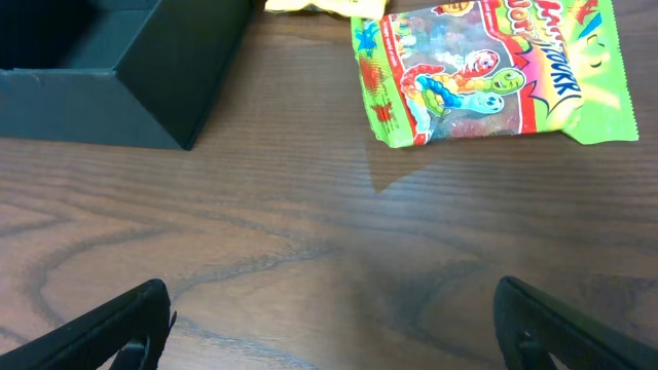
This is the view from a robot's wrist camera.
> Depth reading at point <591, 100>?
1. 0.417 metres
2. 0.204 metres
2.
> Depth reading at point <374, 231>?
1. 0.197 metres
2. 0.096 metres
1.
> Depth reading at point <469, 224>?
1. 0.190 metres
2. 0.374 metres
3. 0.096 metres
1.
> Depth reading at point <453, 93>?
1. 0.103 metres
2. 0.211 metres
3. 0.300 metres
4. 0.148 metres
2.
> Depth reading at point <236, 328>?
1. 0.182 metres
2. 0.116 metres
1.
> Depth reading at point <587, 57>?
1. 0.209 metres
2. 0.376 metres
1.
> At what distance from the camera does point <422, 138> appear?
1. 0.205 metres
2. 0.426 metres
1.
